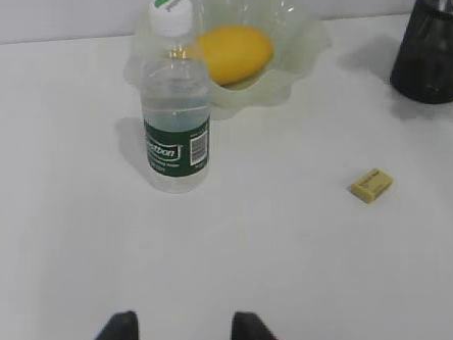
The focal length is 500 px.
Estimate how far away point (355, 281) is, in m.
0.40
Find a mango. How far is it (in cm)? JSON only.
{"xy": [233, 52], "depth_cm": 53.8}
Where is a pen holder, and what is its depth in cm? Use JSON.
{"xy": [441, 50], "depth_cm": 50.3}
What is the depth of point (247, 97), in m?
0.51
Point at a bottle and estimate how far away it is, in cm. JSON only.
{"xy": [178, 109], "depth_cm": 40.1}
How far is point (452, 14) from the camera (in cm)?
47.9
